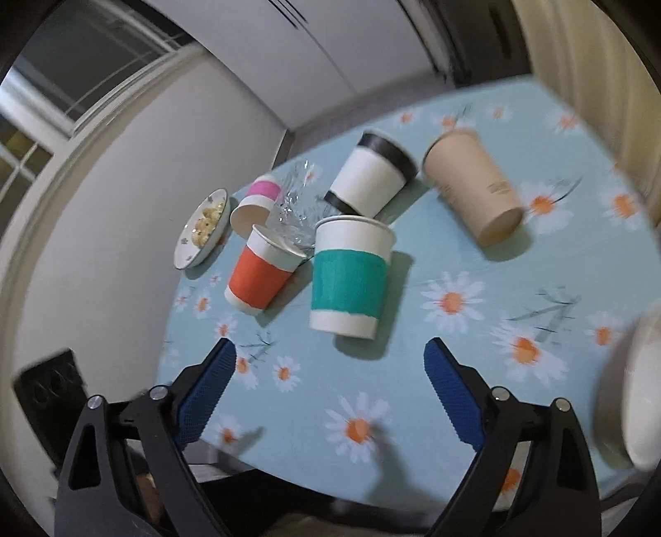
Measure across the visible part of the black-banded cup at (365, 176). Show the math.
Actual size ≈ 6.2 cm
Opposite edges: (344, 163), (396, 195)
Apparent size = √((396 − 344)² + (195 − 163)²) = 61 px
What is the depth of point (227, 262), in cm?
42.8
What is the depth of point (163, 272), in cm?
73.7
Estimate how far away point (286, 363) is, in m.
0.261
